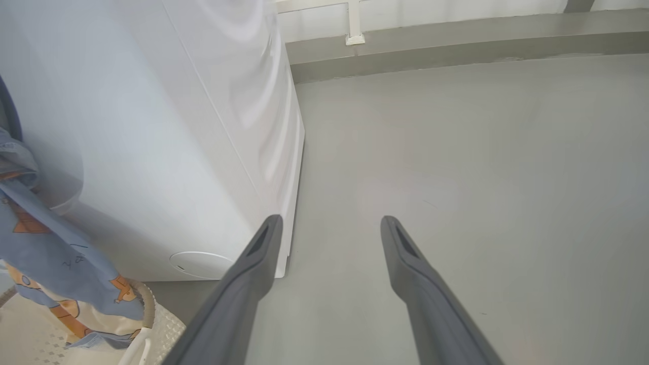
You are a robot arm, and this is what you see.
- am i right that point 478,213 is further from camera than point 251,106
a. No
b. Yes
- b
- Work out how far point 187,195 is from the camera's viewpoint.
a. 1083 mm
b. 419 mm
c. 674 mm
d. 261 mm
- d
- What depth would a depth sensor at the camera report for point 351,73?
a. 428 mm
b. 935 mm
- b
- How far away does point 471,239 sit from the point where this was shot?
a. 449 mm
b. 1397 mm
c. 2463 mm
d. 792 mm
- a
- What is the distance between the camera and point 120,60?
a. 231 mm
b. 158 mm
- b
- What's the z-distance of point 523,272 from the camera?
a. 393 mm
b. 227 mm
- a
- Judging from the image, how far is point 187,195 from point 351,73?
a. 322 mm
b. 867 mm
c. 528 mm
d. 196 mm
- b
